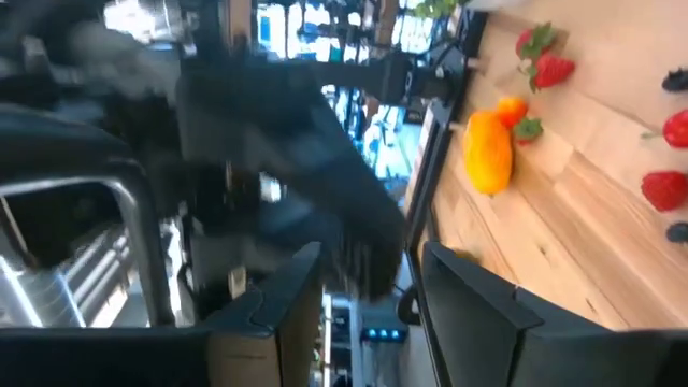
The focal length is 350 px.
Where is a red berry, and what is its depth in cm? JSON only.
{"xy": [664, 183], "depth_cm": 21.3}
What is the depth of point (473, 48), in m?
0.549
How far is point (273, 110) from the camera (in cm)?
12.0
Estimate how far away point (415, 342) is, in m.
3.466
